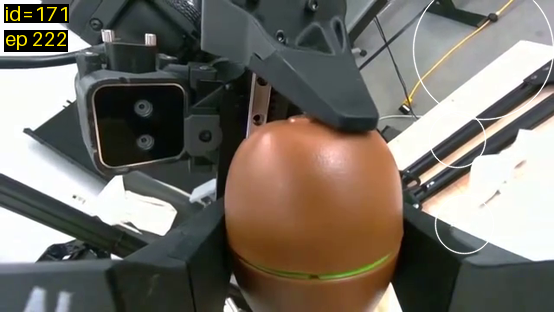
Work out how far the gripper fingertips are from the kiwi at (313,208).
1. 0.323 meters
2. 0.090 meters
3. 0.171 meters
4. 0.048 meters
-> 4
